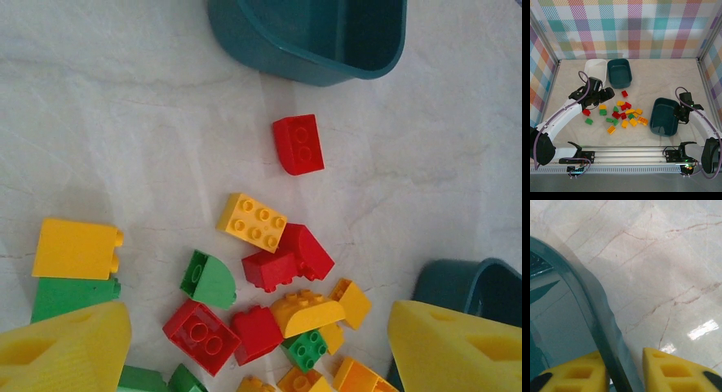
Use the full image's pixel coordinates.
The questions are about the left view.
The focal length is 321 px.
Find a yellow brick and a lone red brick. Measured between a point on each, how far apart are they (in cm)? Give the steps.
Yellow brick: pixel (252, 222), depth: about 24.7 cm
Lone red brick: pixel (298, 145), depth: about 26.5 cm
Difference in the image plane: about 7.3 cm
Depth difference = 26.5 - 24.7 = 1.8 cm
Total distance = sqrt(difference in the image plane^2 + depth difference^2) = sqrt(7.3^2 + 1.8^2) = 7.5 cm
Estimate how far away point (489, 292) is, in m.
0.401
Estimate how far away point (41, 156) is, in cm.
19.8
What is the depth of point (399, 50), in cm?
26.1
